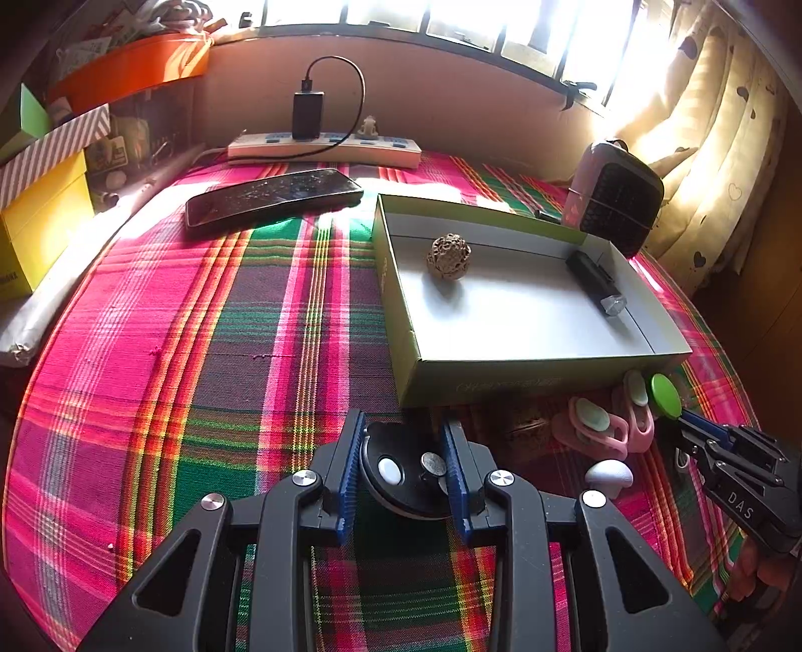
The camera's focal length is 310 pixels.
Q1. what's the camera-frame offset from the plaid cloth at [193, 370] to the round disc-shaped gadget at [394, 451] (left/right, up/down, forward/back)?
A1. Right: 3.9in, down: 0.9in and back: 1.0in.

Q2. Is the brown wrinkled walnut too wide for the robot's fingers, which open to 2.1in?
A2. No.

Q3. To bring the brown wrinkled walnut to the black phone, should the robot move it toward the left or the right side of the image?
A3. Left.

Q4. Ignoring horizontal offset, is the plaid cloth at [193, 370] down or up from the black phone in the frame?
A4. Down.

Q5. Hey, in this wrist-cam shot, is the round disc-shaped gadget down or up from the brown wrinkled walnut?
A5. Down.

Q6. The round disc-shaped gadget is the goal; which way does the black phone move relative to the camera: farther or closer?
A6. Closer.

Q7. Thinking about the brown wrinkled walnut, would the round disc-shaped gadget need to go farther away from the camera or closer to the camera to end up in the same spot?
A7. Farther.

